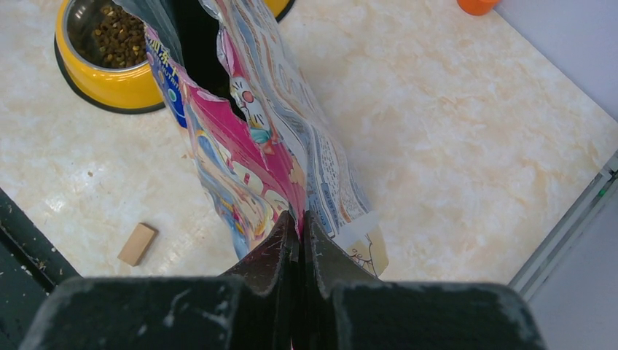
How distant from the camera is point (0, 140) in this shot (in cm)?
41.7

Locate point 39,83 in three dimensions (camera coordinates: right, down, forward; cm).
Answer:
(-37.4, -13.0, 43.2)

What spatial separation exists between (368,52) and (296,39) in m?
0.110

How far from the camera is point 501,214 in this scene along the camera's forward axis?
0.448 meters

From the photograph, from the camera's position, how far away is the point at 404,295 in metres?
0.033

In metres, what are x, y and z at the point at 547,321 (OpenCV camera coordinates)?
(0.328, 0.198, 0.428)

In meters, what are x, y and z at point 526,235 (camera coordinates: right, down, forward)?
(0.311, 0.084, 0.446)

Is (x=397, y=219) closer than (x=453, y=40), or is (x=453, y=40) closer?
(x=397, y=219)

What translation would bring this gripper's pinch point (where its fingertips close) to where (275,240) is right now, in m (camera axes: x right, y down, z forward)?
(-0.008, 0.001, -0.041)

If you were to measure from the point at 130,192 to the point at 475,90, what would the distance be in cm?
51.8

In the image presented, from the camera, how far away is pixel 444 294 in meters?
0.033

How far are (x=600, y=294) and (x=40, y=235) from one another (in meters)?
0.729

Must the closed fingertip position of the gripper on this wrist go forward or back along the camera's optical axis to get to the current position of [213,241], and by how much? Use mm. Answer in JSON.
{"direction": "forward", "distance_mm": 267}

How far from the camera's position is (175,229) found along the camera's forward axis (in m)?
0.415

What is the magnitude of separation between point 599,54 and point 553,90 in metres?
0.065

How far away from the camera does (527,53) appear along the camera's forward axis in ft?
1.609

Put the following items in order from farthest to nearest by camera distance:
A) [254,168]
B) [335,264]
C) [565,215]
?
[565,215] > [254,168] > [335,264]

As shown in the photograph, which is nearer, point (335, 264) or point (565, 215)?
point (335, 264)

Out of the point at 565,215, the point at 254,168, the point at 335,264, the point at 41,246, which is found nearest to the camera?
the point at 335,264

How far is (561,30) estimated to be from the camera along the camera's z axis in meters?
0.452

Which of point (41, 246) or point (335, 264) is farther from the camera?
point (41, 246)

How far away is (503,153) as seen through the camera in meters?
0.462

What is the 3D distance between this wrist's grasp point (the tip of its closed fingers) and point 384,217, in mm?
308

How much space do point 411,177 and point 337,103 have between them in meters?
0.149

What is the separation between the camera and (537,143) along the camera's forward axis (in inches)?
18.44

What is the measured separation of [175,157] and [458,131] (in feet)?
1.331

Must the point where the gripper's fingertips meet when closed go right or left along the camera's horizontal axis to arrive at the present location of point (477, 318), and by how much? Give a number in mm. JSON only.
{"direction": "right", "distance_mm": 21}
